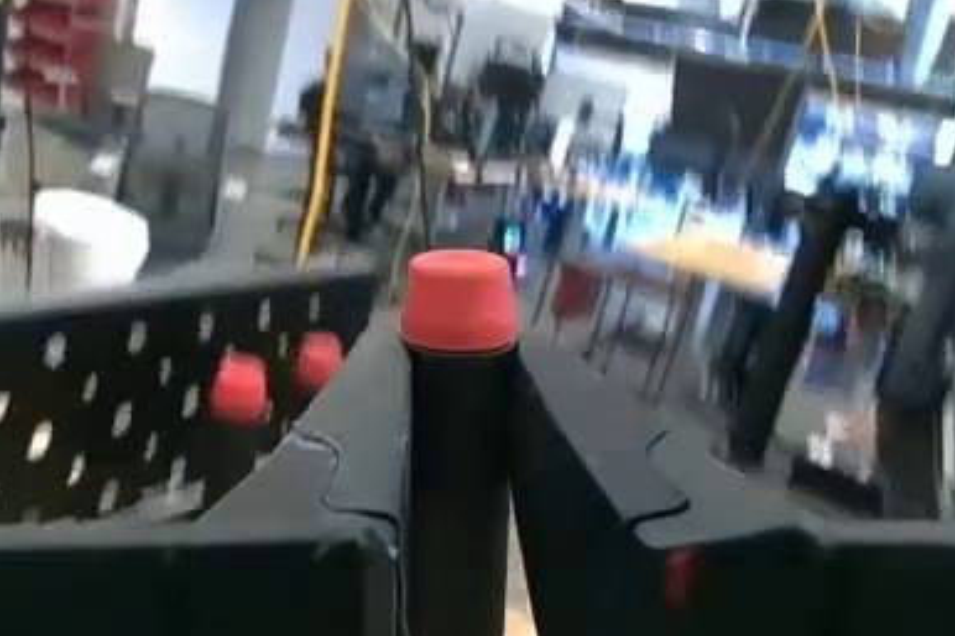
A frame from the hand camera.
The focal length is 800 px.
[INFO] the red cap located at x=458, y=303_width: 13 mm
[INFO] the red cap located at x=458, y=303 distance from viewpoint: 95 mm
